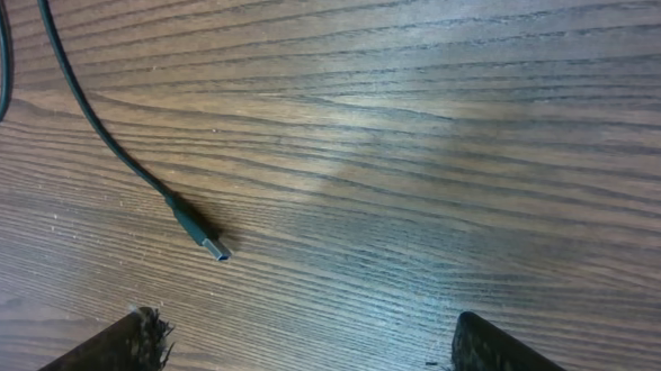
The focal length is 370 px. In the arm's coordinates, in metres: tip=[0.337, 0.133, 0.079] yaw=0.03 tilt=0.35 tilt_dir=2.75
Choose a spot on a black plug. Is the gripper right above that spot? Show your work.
Black plug: pixel (189, 218)
Going straight down, the gripper lands at: (370, 220)
Gap right in the image: about -0.096 m
Gap up in the image: about -0.008 m
Image right, in the arm's axes = (cos(yaw), sin(yaw)) = (cos(0.03), sin(0.03)) = (1.000, 0.030)
Image up, in the arm's axes = (-sin(yaw), cos(yaw)) = (-0.030, 1.000)
Move = gap right * image right + gap up * image up = -0.096 * (1.000, 0.030) + (-0.008) * (-0.030, 1.000) = (-0.096, -0.011) m
Goal = tip + move = (0.337, 0.133) + (-0.096, -0.011) = (0.241, 0.122) m
Distance to move = sqrt((-0.096)^2 + (-0.011)^2) = 0.097 m
Lined up (within 0.02 m)? 0.097 >= 0.02, so no
